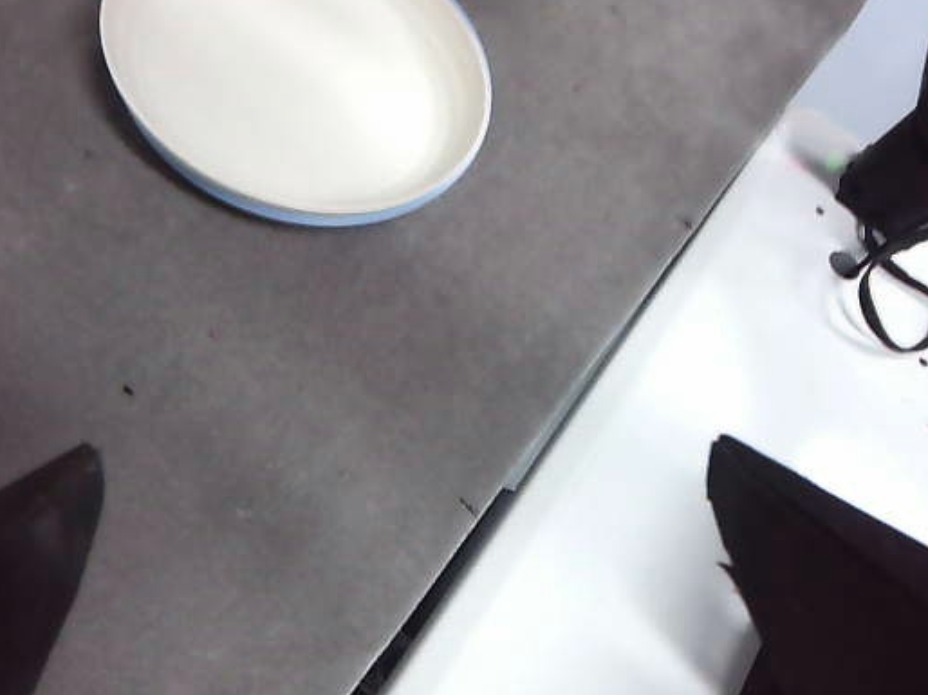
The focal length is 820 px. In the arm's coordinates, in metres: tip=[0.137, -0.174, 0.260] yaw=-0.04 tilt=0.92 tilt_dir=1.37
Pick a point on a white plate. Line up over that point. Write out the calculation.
White plate: pixel (289, 58)
Where the gripper would land: (288, 655)
Error right in the image ≈ -0.022 m
Error up in the image ≈ 0.295 m
Image right, in the arm's axes = (cos(yaw), sin(yaw)) = (cos(-0.04), sin(-0.04)) = (0.999, -0.040)
Image up, in the arm's axes = (-sin(yaw), cos(yaw)) = (0.040, 0.999)
Move = error right × image right + error up × image up = -0.022 × (0.999, -0.040) + 0.295 × (0.040, 0.999) = (-0.010, 0.296) m
New position = tip + move = (0.137, -0.174) + (-0.010, 0.296) = (0.127, 0.122) m
Length of the move = √((-0.010)² + 0.296²) = 0.296 m
Already lined up (within 0.02 m)? 0.296 ≥ 0.02, so no
